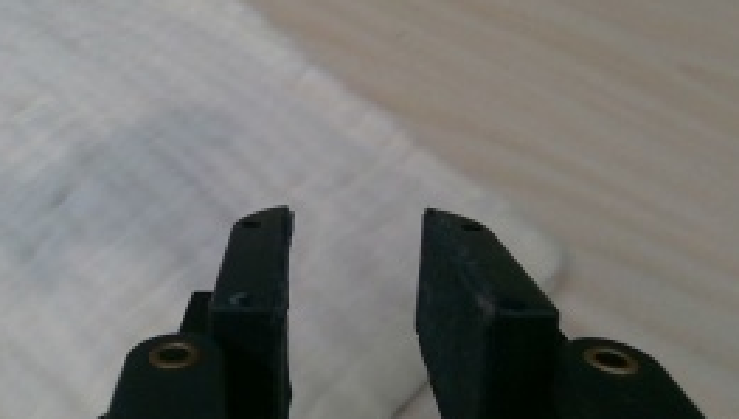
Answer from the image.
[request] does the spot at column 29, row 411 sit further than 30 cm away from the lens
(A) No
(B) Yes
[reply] (A) No
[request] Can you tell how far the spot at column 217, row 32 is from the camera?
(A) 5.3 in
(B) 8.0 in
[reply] (B) 8.0 in
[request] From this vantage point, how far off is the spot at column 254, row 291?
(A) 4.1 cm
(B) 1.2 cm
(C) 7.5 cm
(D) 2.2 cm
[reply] (C) 7.5 cm
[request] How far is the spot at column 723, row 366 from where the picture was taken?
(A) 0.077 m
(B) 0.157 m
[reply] (B) 0.157 m
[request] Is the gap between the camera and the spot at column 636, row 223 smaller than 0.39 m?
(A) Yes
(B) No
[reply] (A) Yes
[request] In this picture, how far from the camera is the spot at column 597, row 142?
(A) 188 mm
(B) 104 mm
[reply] (A) 188 mm
